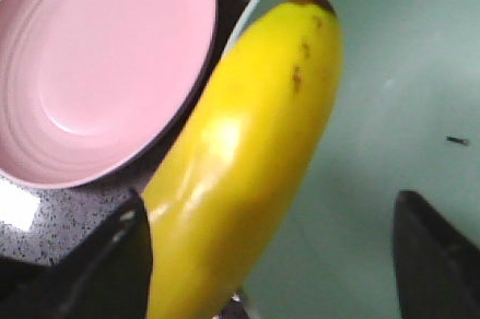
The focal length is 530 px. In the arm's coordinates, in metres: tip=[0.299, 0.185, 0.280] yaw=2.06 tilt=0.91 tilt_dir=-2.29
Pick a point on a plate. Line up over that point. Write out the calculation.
Plate: pixel (93, 44)
Going straight down, the gripper lands at: (409, 295)
Offset right in the image ≈ -0.197 m
Offset up in the image ≈ 0.182 m
Image right, in the arm's axes = (cos(yaw), sin(yaw)) = (cos(2.06), sin(2.06)) = (-0.470, 0.883)
Image up, in the arm's axes = (-sin(yaw), cos(yaw)) = (-0.883, -0.470)
Move = offset right × image right + offset up × image up = -0.197 × (-0.470, 0.883) + 0.182 × (-0.883, -0.470) = (-0.068, -0.259) m
New position = tip + move = (0.299, 0.185) + (-0.068, -0.259) = (0.231, -0.074) m
Length of the move = √((-0.068)² + (-0.259)²) = 0.268 m
Already lined up (within 0.02 m)? 0.268 ≥ 0.02, so no
